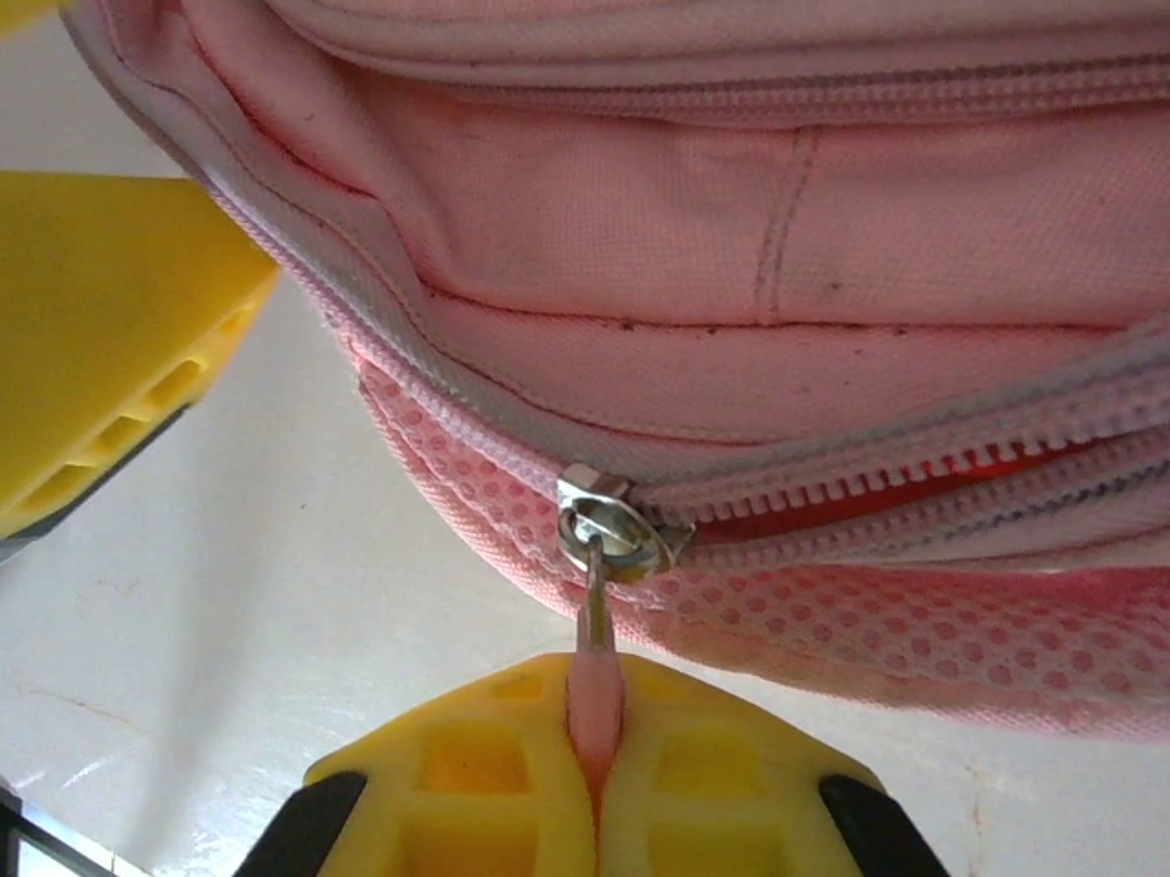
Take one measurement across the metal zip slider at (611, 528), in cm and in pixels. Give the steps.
True size ≈ 2.0 cm
Opposite edges: (559, 502), (676, 561)
Size in the image = √((676 - 559)² + (561 - 502)²) = 131 px
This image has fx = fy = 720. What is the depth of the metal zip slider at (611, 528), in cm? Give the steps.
Depth = focal length · true size / size in the image = 720 · 2.0 / 131 = 11.0 cm
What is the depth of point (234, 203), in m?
0.11
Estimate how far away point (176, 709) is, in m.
0.24
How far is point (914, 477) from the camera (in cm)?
10.7
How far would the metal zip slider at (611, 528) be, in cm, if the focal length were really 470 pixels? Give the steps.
Depth = focal length · true size / size in the image = 470 · 2.0 / 131 = 7.2 cm
